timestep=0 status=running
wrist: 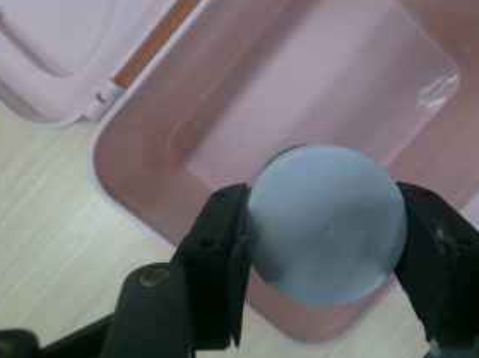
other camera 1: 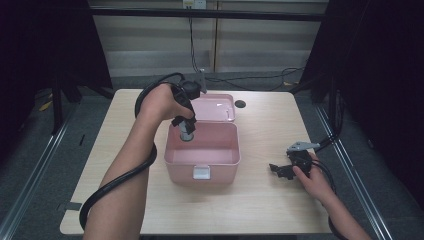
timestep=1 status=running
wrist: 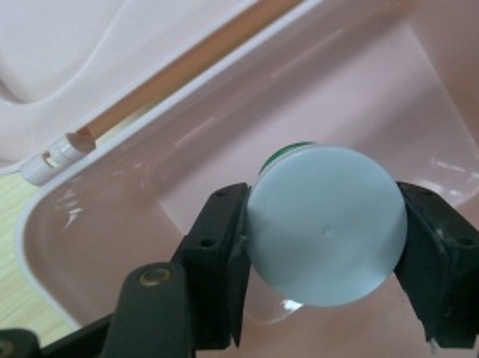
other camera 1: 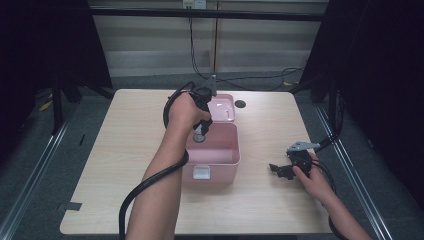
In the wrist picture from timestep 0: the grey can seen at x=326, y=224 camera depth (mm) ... 84
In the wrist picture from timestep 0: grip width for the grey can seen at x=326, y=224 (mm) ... 37
